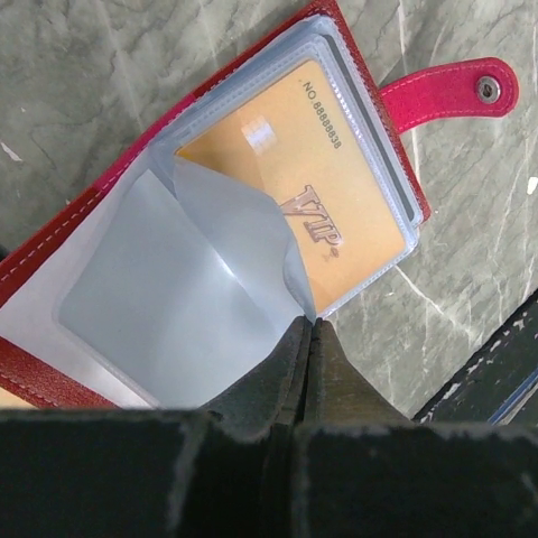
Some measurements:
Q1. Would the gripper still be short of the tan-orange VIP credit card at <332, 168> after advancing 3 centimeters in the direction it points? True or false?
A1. True.

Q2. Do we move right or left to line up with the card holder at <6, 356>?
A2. left

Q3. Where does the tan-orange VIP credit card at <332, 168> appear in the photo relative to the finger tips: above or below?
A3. Above.

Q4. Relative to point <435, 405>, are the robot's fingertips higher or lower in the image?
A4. Higher.

